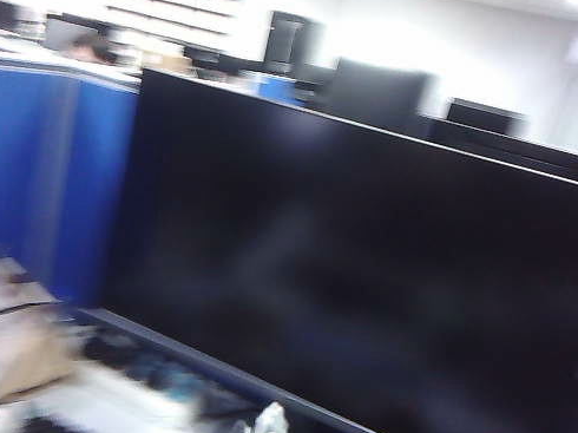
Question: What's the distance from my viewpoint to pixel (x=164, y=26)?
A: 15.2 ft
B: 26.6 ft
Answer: A

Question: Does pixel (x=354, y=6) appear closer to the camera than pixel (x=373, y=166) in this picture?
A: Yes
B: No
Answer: B

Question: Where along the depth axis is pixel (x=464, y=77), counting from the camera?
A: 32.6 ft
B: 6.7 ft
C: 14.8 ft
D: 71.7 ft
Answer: C

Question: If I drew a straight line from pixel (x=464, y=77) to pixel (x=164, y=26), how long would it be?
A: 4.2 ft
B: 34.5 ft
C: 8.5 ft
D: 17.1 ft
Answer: C

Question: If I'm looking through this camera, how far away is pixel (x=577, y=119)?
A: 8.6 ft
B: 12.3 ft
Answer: B

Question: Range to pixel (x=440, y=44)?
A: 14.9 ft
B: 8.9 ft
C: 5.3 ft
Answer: A

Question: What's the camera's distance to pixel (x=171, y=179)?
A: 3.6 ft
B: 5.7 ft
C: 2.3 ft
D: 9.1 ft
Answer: C

